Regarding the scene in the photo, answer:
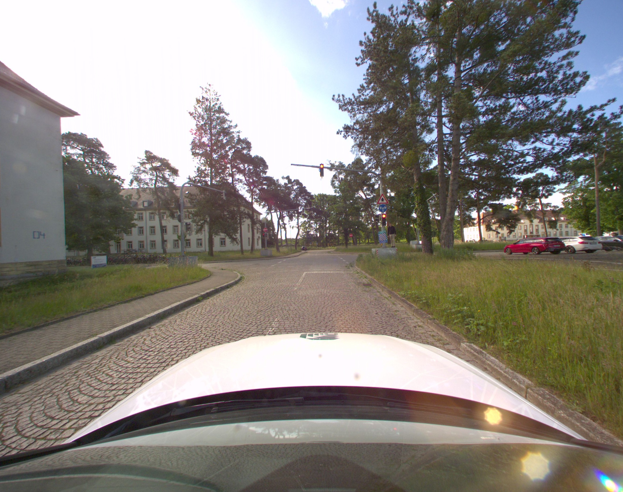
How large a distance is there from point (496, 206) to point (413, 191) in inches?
1128

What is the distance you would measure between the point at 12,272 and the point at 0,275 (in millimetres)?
529

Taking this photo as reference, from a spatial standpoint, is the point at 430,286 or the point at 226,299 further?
the point at 226,299

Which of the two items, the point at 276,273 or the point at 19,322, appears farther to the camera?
the point at 276,273

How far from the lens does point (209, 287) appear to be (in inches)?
349

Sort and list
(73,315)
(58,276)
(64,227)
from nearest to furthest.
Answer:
1. (73,315)
2. (58,276)
3. (64,227)

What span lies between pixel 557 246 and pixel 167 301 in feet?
84.9

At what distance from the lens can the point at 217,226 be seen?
28823 mm

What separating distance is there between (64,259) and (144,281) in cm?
1440

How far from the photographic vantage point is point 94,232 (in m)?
29.6

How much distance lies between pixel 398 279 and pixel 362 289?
142 centimetres

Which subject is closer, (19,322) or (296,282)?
(19,322)

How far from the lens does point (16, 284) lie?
47.1 ft

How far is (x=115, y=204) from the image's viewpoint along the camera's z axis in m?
28.2

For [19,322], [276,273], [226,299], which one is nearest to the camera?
[19,322]

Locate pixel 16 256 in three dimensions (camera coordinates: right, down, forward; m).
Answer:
(-18.59, 0.76, 14.48)

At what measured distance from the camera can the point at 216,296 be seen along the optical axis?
8049mm

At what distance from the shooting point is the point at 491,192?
1653 centimetres

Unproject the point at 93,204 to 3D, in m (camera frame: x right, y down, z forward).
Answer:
(-25.13, -4.49, 26.30)

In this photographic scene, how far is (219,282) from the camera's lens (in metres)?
10.5

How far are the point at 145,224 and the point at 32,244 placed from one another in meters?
48.8

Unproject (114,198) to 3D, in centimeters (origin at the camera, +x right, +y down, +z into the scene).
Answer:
(-2466, -557, 2858)

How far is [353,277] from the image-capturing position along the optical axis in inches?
431
